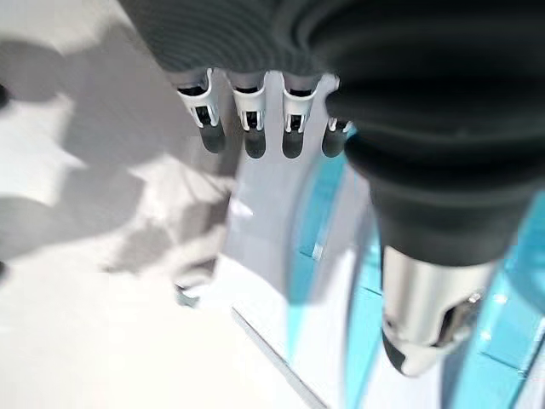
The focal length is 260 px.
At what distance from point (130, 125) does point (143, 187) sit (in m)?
0.138

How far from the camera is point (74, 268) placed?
1.908ft

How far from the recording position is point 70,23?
478 mm

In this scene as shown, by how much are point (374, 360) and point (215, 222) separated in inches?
22.09

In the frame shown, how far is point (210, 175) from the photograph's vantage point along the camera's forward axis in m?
0.710

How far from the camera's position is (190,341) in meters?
0.813

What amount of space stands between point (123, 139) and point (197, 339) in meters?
0.613

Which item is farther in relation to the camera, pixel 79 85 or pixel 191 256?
pixel 191 256

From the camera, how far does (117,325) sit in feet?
2.197

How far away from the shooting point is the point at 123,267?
0.643 metres

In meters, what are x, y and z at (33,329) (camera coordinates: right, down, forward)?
(-0.506, 0.223, 0.565)

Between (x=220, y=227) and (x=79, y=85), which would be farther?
(x=220, y=227)

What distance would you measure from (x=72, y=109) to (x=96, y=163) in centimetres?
10.6

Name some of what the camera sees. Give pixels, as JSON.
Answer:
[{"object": "blue drawer fronts", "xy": [502, 342]}]

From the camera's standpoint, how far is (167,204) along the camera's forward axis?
66.4cm

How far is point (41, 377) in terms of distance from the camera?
23.50 inches

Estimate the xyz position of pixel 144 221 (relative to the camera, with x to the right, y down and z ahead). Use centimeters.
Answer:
(-30.4, -1.2, 64.2)
